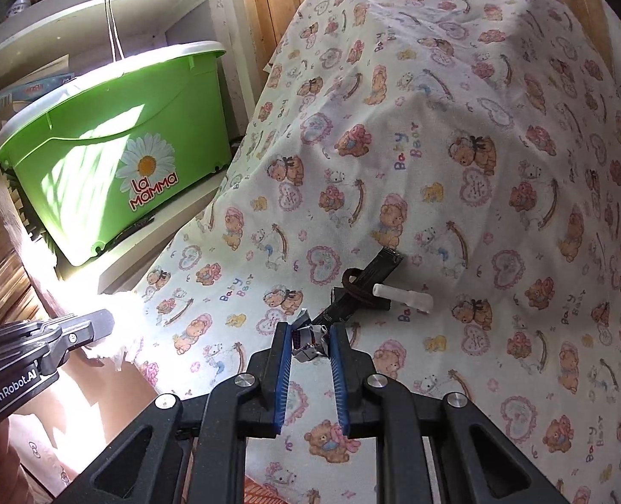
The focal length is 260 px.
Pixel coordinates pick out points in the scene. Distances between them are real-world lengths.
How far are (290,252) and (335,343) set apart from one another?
160 millimetres

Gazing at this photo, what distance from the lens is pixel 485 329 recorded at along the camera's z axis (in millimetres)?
170

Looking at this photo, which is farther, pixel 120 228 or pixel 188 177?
pixel 188 177

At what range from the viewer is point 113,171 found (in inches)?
12.08

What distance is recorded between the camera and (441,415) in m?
0.059

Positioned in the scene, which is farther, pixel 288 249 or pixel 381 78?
pixel 288 249

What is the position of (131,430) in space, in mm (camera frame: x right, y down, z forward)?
(-49, 48, 46)

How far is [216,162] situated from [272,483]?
523 millimetres

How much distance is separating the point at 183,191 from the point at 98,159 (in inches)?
7.72

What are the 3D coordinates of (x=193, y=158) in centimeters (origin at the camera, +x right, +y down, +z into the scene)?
(-21.8, -17.8, 43.7)

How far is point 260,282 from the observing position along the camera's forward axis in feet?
0.839

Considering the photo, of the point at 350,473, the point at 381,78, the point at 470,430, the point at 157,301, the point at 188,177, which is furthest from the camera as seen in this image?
the point at 188,177

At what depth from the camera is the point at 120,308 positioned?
0.143 meters

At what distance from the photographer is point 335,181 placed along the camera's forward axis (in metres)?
0.229

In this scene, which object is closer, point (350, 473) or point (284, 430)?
point (350, 473)

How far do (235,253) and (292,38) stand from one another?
334 mm

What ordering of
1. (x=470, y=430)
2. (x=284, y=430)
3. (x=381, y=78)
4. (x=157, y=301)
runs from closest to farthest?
1. (x=470, y=430)
2. (x=284, y=430)
3. (x=381, y=78)
4. (x=157, y=301)

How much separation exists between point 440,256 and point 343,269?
0.087 metres

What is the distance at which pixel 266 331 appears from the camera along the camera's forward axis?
209mm

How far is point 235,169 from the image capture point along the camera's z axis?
37.0 cm

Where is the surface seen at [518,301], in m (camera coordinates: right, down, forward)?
(0.180, 0.040, 0.171)

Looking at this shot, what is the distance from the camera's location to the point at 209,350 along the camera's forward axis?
199mm

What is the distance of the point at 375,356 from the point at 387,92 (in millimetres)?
214
